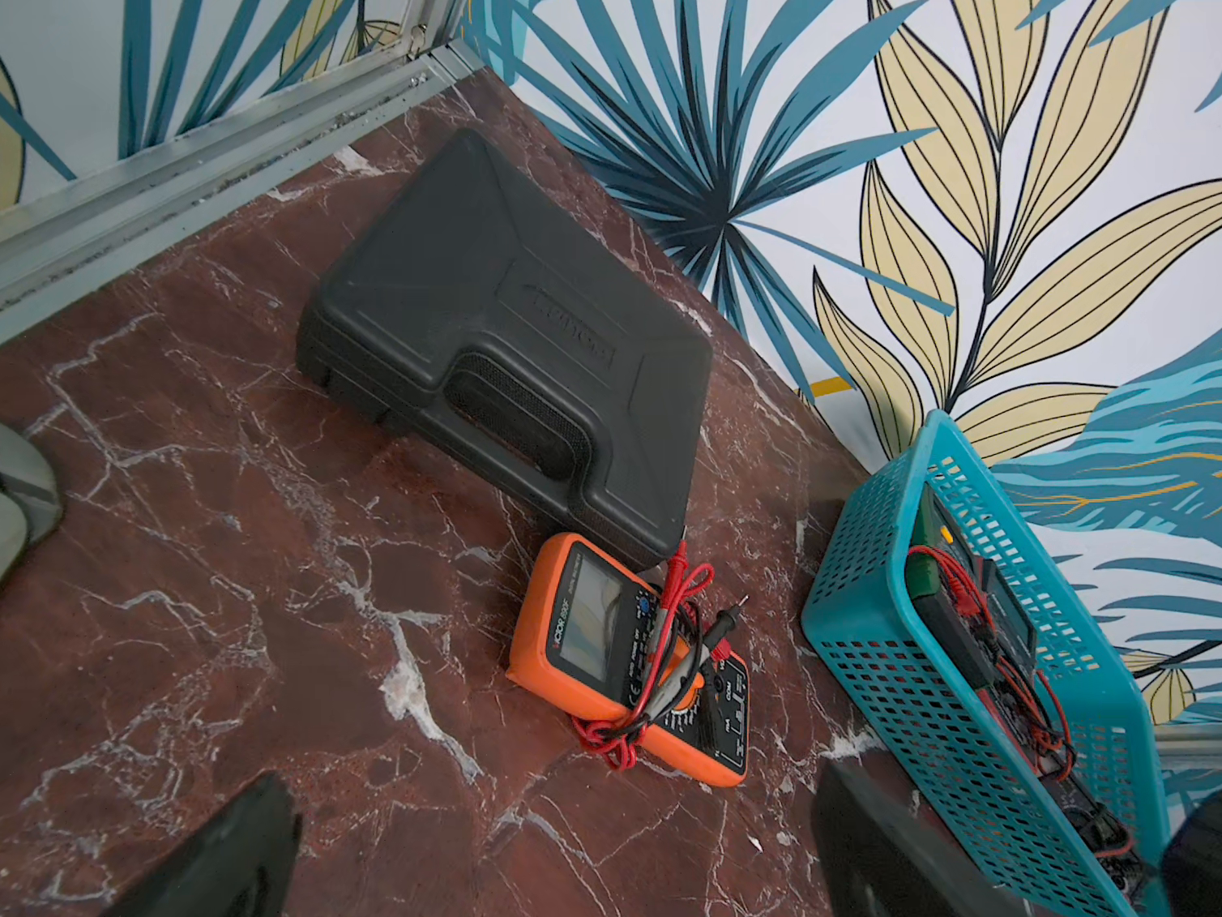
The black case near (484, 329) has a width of 226 mm.
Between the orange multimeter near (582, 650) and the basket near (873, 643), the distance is 246 mm.
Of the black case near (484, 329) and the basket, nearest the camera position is the black case.
